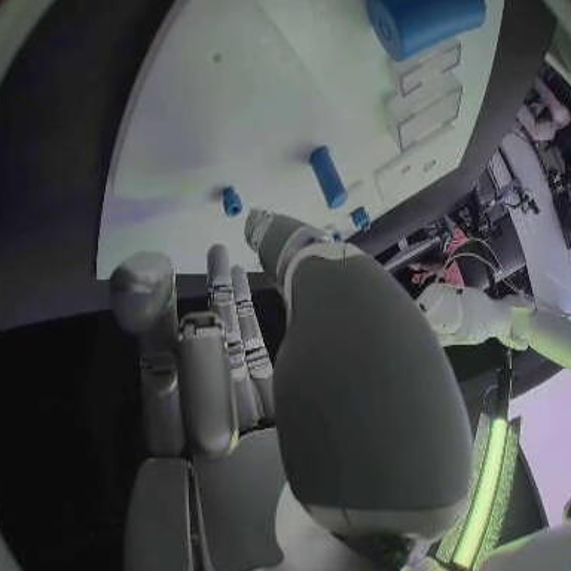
The camera sees the point at 147,240 at a depth of 14.1 cm.
distance from the point at 140,131 to the point at 244,130 is roughly 6.1 cm
The camera is separated from the point at 433,176 by 26.6 cm.
